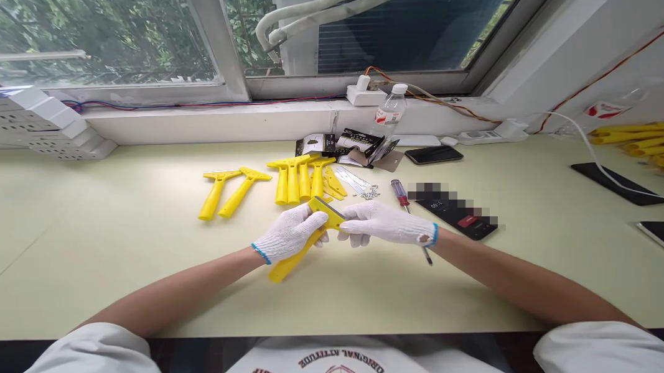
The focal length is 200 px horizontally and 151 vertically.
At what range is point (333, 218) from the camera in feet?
1.149

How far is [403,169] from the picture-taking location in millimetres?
581

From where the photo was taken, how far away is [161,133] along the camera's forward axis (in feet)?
1.747

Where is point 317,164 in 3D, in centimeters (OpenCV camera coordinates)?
(-4.3, -8.1, 54.2)

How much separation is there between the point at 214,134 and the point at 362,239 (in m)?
0.573

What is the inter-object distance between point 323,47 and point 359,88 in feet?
2.926

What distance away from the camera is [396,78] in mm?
588

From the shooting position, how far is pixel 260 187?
49.2 centimetres

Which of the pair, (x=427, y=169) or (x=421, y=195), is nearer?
(x=421, y=195)

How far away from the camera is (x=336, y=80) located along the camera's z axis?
0.560m

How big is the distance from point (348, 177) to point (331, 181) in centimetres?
4.8

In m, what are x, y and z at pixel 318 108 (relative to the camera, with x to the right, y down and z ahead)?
(-0.039, -0.292, 0.537)

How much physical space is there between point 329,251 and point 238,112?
50.8cm

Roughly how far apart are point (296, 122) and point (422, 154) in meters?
0.440

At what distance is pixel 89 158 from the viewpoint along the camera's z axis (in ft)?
1.644

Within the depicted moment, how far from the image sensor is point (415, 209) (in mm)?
479

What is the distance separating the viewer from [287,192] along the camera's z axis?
0.458 meters

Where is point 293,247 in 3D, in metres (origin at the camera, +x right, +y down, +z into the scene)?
(-0.061, 0.123, 0.306)

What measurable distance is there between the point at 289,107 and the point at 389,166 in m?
0.359
